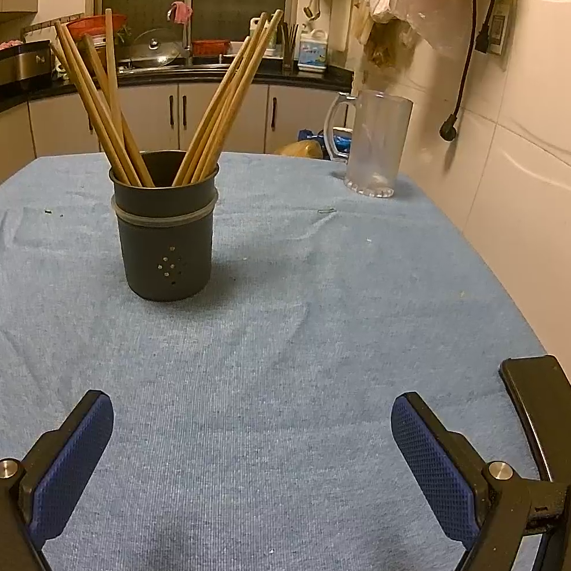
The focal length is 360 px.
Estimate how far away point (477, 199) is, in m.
0.545
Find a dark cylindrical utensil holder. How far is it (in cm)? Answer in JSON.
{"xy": [166, 224], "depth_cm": 23.4}
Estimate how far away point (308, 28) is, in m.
1.419
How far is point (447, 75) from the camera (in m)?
0.580
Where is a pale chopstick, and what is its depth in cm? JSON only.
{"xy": [102, 77], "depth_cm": 21.1}
